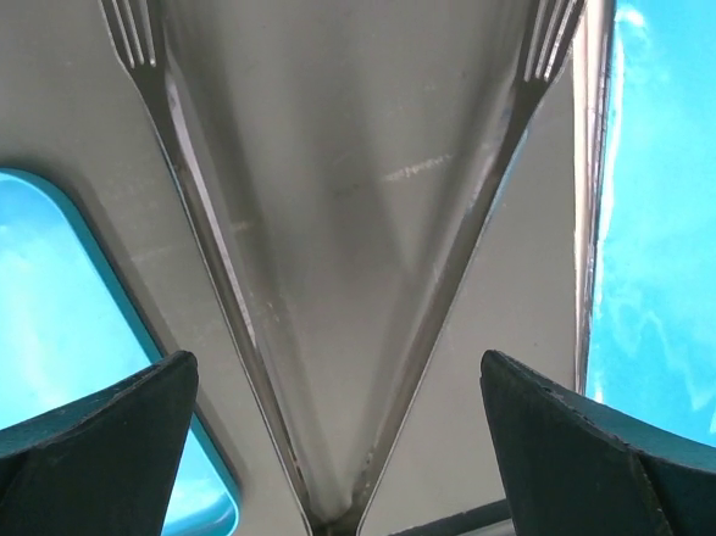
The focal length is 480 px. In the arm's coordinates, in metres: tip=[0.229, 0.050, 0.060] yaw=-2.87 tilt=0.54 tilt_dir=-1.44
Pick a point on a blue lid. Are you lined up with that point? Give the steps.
Blue lid: at (42, 295)
Going straight down, the gripper lands at: (329, 304)
Offset right in the picture ~ -0.111 m
Offset up in the picture ~ 0.007 m
Picture right, in the arm's axes = (cos(yaw), sin(yaw)) = (cos(-2.87), sin(-2.87)) = (-0.963, -0.268)
Picture up, in the arm's axes = (-sin(yaw), cos(yaw)) = (0.268, -0.963)
Move = offset right * picture right + offset up * picture up = -0.111 * (-0.963, -0.268) + 0.007 * (0.268, -0.963) = (0.109, 0.023) m
Target = tip + move = (0.229, 0.050) + (0.109, 0.023) = (0.338, 0.073) m
Distance to move = sqrt(0.109**2 + 0.023**2) = 0.111 m
Lined up (within 0.02 m)? 0.111 >= 0.02, so no
